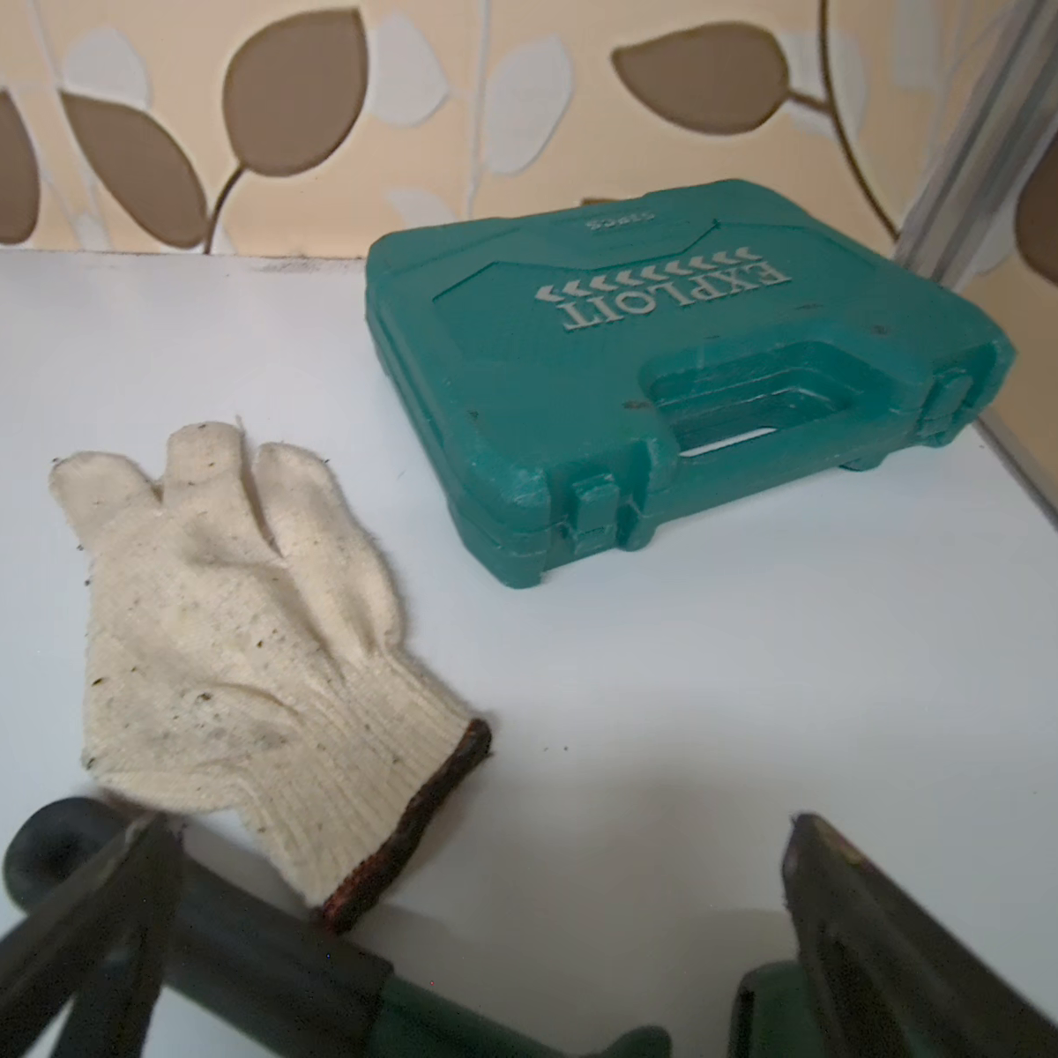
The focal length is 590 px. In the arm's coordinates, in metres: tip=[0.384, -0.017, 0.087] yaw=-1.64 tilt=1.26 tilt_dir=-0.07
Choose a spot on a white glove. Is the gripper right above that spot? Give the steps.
White glove: at (241, 659)
Spot straight below the gripper: (472, 966)
Gap right in the picture ≈ -0.076 m
Gap up in the picture ≈ 0.075 m
Picture right, in the arm's axes = (cos(yaw), sin(yaw)) = (cos(-1.64), sin(-1.64)) = (-0.069, -0.998)
Picture up, in the arm's axes = (-sin(yaw), cos(yaw)) = (0.998, -0.069)
Move = gap right * picture right + gap up * picture up = -0.076 * (-0.069, -0.998) + 0.075 * (0.998, -0.069) = (0.080, 0.071) m
New position = tip + move = (0.384, -0.017) + (0.080, 0.071) = (0.464, 0.054) m
Distance to move = sqrt(0.080^2 + 0.071^2) = 0.107 m
Lined up (within 0.02 m)? 0.107 >= 0.02, so no
